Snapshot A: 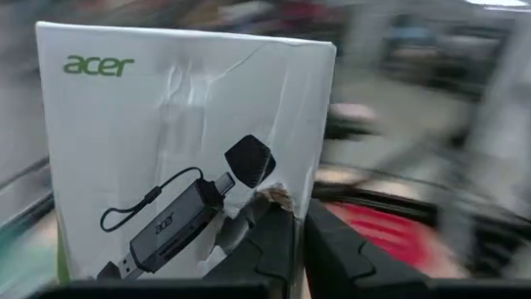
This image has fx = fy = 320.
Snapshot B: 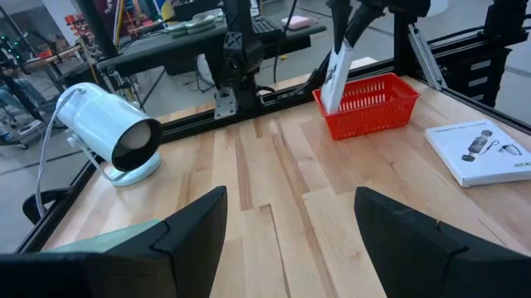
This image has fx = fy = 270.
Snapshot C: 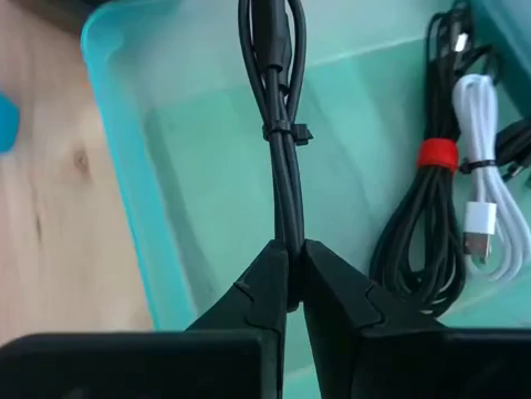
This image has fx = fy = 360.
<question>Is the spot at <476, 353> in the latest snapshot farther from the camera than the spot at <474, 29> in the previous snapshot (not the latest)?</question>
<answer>No.</answer>
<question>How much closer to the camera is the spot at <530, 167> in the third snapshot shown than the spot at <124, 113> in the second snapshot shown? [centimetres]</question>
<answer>29.7 cm.</answer>
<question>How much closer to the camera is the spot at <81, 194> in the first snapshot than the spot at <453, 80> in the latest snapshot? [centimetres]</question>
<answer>10.3 cm.</answer>
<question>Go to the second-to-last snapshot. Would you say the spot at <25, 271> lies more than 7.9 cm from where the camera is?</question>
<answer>No.</answer>
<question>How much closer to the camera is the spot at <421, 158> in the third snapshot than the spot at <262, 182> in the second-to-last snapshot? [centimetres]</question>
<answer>26.2 cm.</answer>
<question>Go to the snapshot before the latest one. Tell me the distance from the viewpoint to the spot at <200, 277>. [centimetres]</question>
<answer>7.6 cm.</answer>
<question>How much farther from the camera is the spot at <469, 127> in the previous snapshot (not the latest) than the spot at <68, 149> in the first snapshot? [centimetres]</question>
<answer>32.2 cm.</answer>
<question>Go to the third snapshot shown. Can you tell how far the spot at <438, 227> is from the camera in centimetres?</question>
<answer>19.4 cm.</answer>
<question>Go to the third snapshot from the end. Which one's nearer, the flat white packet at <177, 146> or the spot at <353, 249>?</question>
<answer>The spot at <353, 249>.</answer>
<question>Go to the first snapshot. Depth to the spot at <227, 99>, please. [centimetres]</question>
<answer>9.8 cm.</answer>
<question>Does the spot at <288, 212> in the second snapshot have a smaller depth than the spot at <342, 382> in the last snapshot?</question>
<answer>No.</answer>
